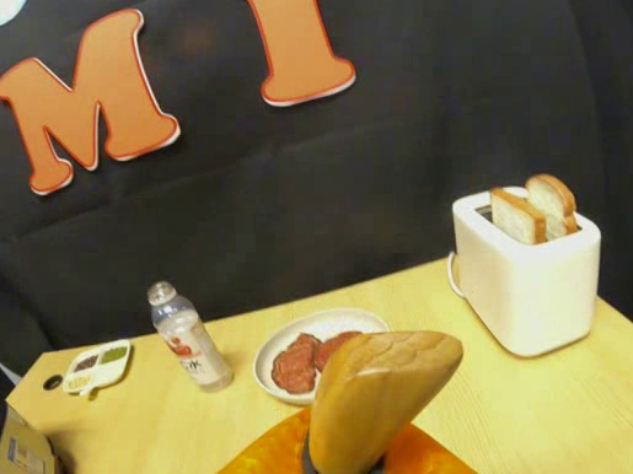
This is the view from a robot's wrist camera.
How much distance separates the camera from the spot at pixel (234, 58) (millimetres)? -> 620 mm
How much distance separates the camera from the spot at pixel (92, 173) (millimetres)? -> 683 mm
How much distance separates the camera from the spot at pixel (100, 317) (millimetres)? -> 824 mm
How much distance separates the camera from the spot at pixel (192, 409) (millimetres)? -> 512 mm
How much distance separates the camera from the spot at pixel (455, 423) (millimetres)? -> 361 mm
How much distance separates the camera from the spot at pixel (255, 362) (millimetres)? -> 545 mm
